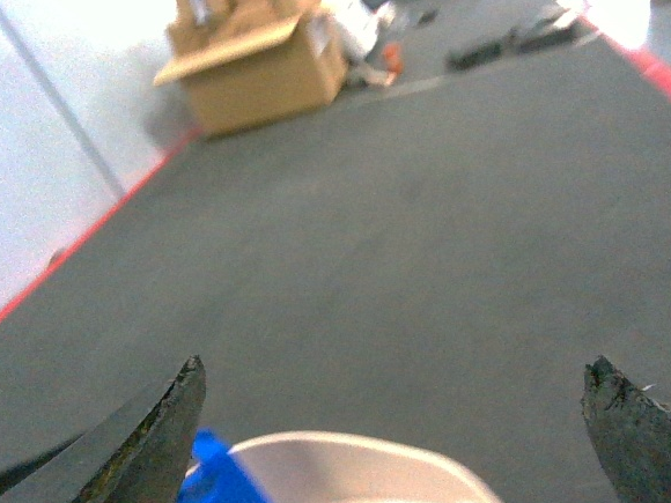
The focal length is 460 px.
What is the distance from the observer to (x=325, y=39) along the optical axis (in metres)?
1.425

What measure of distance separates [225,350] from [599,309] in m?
0.450

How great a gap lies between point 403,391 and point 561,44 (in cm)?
108.6

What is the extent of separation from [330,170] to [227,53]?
57.0 cm

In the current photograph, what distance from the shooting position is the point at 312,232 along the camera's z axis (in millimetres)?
793

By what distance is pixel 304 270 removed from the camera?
2.325 ft

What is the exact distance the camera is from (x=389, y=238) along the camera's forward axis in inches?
27.74

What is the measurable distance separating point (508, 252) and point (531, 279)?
63 millimetres

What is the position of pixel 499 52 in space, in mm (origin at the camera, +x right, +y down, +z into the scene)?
(446, -545, 1253)

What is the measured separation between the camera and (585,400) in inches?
3.88

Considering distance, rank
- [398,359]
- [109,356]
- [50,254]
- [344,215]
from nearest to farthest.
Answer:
[398,359]
[109,356]
[344,215]
[50,254]

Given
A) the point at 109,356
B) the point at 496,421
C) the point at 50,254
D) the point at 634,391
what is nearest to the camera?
the point at 634,391

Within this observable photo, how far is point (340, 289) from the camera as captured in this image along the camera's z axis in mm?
638

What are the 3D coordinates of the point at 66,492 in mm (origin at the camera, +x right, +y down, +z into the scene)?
(-37, 33, 62)

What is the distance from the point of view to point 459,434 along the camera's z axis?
1.315 feet

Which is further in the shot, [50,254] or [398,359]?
[50,254]

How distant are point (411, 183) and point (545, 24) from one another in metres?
0.750

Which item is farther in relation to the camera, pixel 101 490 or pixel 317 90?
pixel 317 90

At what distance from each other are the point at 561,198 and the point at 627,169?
4.22 inches

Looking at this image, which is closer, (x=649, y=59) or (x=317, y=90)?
(x=649, y=59)

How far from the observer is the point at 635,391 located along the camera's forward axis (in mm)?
86

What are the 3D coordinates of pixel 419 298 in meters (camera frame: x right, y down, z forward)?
(0.104, 0.059, 0.570)

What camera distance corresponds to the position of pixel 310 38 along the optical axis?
1.310m
